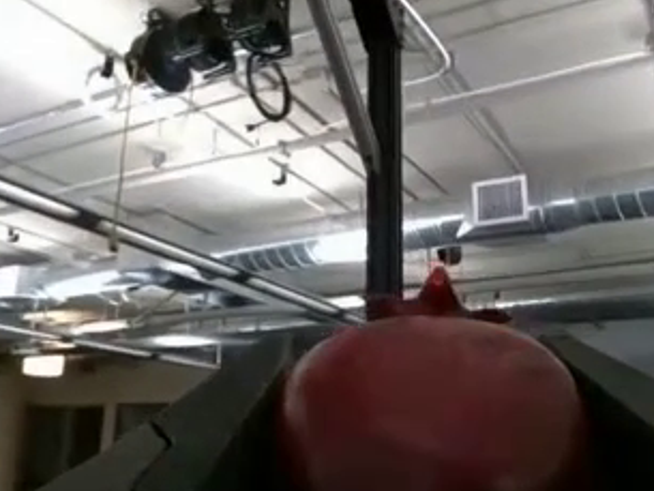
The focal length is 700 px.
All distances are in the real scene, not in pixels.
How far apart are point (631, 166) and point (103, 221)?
2.857 m

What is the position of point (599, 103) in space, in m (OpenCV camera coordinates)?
(1.154, -0.599, 2.905)

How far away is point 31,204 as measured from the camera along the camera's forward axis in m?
3.647

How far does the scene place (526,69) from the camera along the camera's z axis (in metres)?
2.705

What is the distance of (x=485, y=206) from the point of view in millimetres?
3760

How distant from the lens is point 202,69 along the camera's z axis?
2500 millimetres

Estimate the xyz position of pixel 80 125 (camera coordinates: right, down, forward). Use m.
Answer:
(-1.098, -0.535, 3.116)

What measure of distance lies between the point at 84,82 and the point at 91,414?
2517 millimetres

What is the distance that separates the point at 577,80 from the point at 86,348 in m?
3.515

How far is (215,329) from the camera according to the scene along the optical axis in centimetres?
494.4

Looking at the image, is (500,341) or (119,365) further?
(119,365)

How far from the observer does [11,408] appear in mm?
4433

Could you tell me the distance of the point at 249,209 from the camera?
13.260ft

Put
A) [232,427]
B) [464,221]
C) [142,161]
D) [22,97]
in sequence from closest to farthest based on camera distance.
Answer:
[232,427] < [22,97] < [142,161] < [464,221]

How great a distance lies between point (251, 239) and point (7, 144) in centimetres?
165.1

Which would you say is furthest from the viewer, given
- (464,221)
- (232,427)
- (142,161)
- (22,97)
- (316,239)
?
(316,239)

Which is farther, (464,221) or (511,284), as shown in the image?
(511,284)

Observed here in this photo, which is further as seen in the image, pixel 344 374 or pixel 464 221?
pixel 464 221

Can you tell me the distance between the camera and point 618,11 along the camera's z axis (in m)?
2.354

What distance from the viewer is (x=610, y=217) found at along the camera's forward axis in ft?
11.940

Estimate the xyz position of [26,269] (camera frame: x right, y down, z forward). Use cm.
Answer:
(-195.0, 15.4, 455.2)

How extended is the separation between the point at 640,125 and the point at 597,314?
6.286 ft

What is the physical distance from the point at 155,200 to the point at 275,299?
1.297 m
